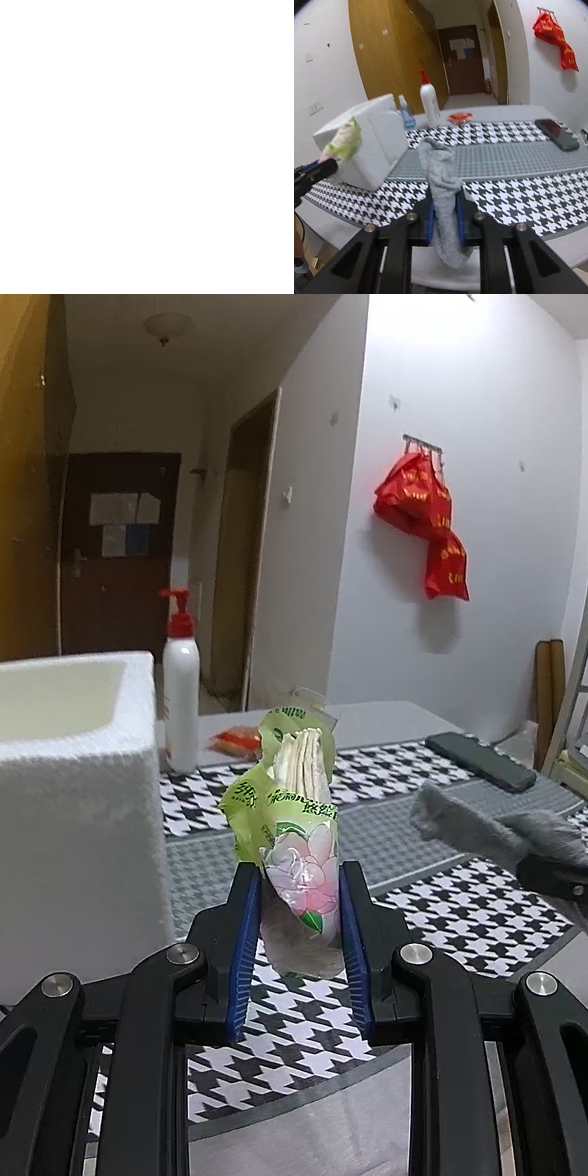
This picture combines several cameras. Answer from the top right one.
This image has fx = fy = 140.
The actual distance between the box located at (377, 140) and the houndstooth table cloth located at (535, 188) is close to 0.319 m.
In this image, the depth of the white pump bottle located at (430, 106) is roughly 0.427 m.
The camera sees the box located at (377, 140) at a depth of 0.265 m.
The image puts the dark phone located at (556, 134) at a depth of 0.285 m.
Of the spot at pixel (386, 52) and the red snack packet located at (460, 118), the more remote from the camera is the spot at pixel (386, 52).
